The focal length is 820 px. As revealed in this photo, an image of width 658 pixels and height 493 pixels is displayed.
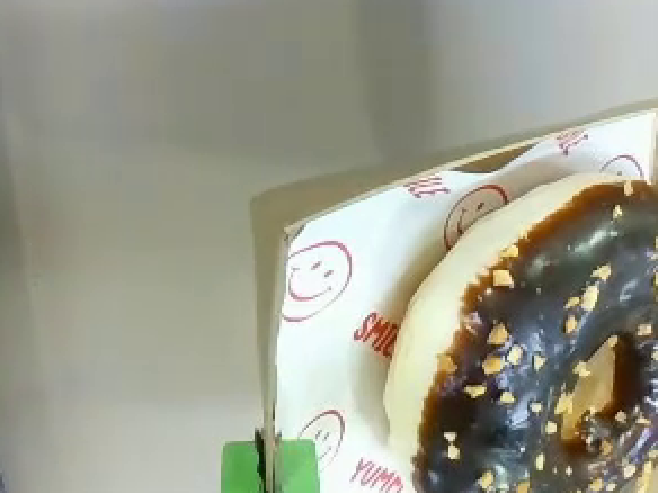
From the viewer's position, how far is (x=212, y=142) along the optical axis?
28.4 cm

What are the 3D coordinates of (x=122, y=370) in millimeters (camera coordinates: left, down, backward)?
(80, 49, -309)

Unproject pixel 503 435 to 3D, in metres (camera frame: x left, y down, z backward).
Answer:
(-0.034, 0.037, -0.155)

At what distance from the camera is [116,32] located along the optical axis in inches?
10.42

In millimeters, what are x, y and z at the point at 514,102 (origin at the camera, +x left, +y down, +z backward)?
(-70, -54, -299)

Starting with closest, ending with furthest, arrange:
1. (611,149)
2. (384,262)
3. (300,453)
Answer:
(300,453), (384,262), (611,149)

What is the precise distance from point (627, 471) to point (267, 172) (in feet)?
0.55

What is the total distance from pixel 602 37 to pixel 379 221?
0.609ft

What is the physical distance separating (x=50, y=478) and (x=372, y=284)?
0.22 meters

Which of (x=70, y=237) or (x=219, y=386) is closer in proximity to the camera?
(x=70, y=237)

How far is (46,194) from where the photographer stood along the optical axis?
28.0cm

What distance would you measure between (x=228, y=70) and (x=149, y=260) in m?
0.07

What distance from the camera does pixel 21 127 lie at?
270 millimetres

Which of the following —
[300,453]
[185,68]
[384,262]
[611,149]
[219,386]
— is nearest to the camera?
[300,453]

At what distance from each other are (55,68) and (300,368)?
16.1 centimetres

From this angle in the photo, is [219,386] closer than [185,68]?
No

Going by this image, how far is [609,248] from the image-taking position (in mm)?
157

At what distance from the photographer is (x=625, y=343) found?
0.17m

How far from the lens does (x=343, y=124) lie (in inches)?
11.44

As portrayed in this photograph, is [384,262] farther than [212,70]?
No

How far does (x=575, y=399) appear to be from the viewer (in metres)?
0.18

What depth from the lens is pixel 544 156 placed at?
0.17 m

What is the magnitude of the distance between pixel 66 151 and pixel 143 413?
0.11 metres
